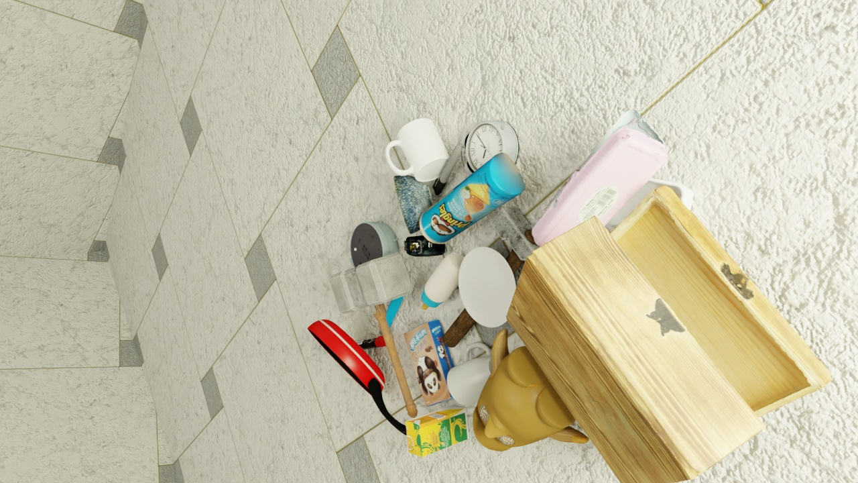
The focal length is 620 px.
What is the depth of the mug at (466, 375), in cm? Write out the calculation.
Edge pixels: (484, 344), (457, 403)
Actual span ≈ 11.6 cm
Span in pixels = √((484 - 457)² + (403 - 344)²) = 65 px
Depth = focal length · actual span / span in pixels = 620 · 11.6 / 65 = 110.6 cm
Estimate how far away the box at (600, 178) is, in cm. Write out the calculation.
Edge pixels: (648, 124), (539, 245)
Actual span ≈ 21.4 cm
Span in pixels = √((648 - 539)² + (245 - 124)²) = 163 px
Depth = focal length · actual span / span in pixels = 620 · 21.4 / 163 = 81.4 cm
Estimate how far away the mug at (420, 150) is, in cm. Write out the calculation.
Edge pixels: (384, 153), (448, 153)
Actual span ≈ 11.7 cm
Span in pixels = 448 - 384 = 64 px
Depth = focal length · actual span / span in pixels = 620 · 11.7 / 64 = 113.3 cm
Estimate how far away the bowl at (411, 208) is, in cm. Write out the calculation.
Edge pixels: (399, 175), (414, 232)
Actual span ≈ 11.1 cm
Span in pixels = √((414 - 399)² + (232 - 175)²) = 59 px
Depth = focal length · actual span / span in pixels = 620 · 11.1 / 59 = 116.6 cm
